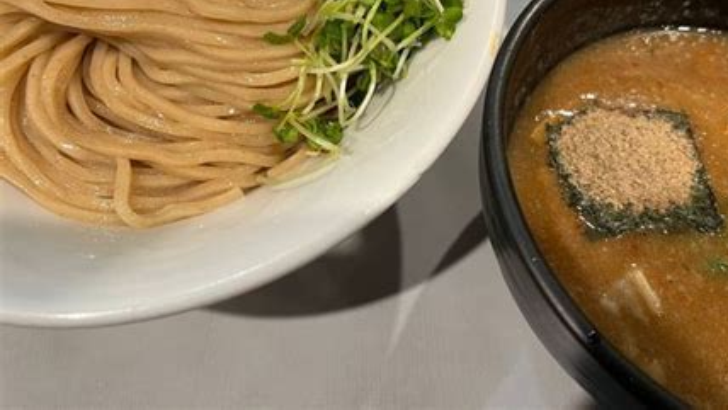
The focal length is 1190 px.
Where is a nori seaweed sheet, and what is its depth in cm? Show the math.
Position in the image: (643, 216)
Edges: (551, 165), (722, 216)
Size in the image = sqrt((722 - 551)^2 + (216 - 165)^2) = 178 px
Real size ≈ 5.4 cm
Depth = focal length * real size / size in the image = 1190 * 5.4 / 178 = 36.1 cm
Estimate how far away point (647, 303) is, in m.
0.347
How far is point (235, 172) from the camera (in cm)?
37.1
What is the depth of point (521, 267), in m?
0.321
